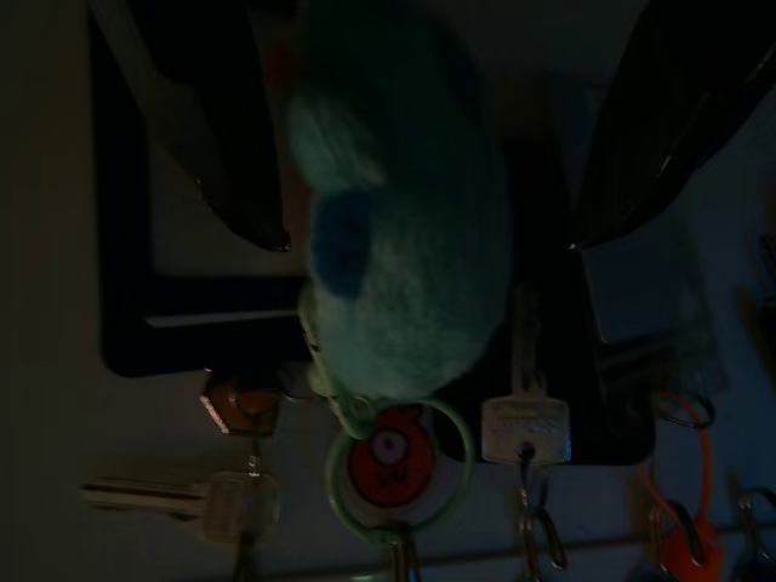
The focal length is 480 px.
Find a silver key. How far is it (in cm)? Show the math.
Pixel: (524, 418)
Edges: (526, 285), (526, 445)
Span in pixels = 445 − 285 = 160 px
Actual span ≈ 4.5 cm
Distance from the camera = focal length × actual span / span in pixels = 480 × 4.5 / 160 = 13.5 cm
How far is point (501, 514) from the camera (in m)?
0.136
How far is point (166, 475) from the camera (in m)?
0.111
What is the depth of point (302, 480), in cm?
12.2
